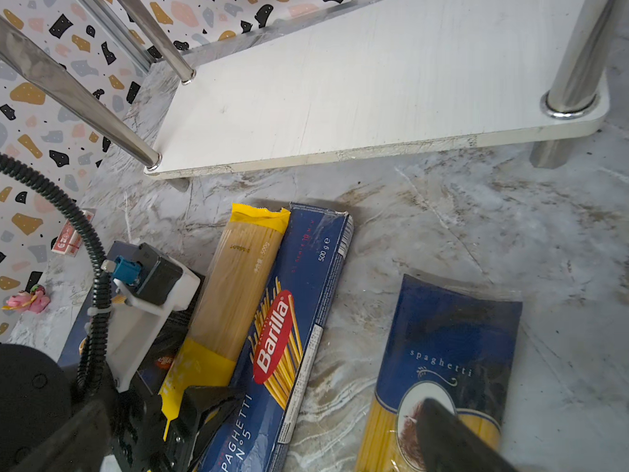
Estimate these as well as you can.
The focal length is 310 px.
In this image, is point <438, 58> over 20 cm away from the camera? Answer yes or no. Yes
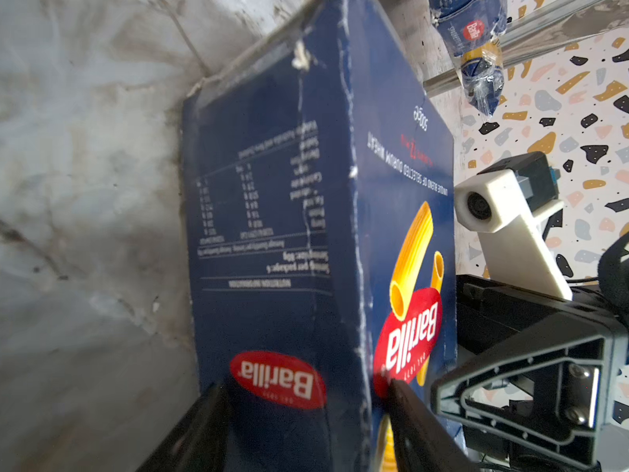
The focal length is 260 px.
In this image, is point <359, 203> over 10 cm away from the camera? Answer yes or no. No
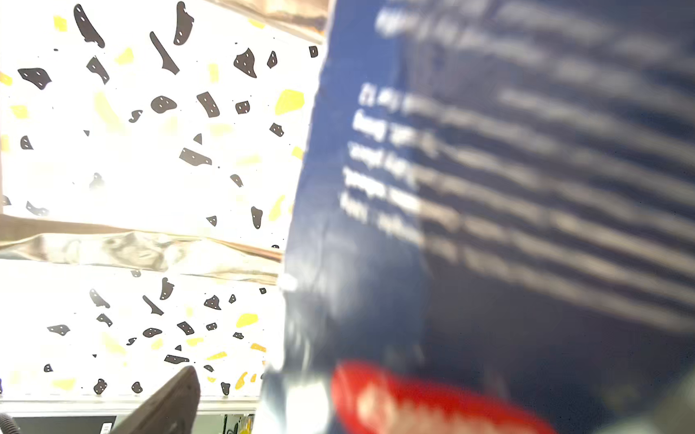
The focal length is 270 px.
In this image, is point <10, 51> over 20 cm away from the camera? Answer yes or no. Yes
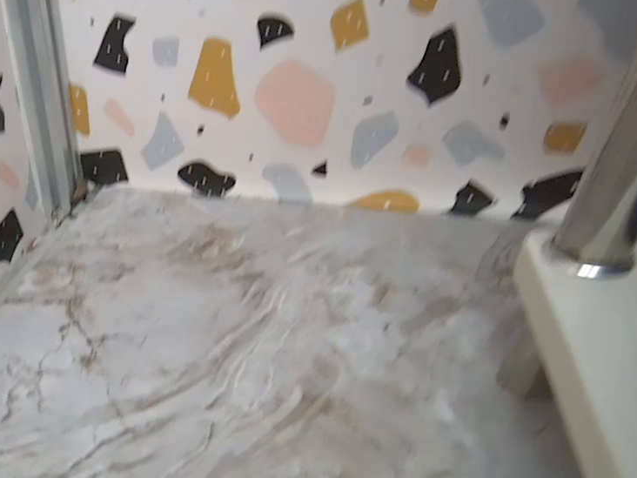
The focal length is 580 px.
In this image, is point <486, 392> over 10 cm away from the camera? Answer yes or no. Yes
